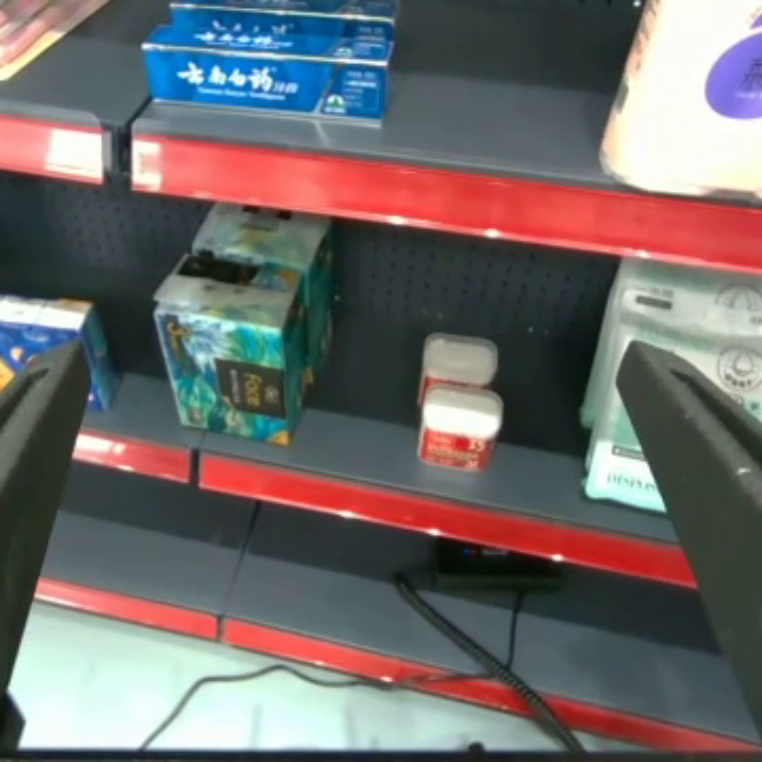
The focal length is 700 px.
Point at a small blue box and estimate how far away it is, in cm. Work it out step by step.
Location: (280, 73)
Opposite edges: (147, 65), (386, 80)
Apparent span = √((386 - 147)² + (80 - 65)²) = 239 px
Actual span ≈ 17.5 cm
Distance from the camera = focal length × actual span / apparent span = 700 × 17.5 / 239 = 51.3 cm
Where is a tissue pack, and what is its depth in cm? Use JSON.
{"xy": [229, 310], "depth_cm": 66.3}
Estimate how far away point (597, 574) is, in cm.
110.0
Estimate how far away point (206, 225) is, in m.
0.744
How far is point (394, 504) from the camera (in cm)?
75.9
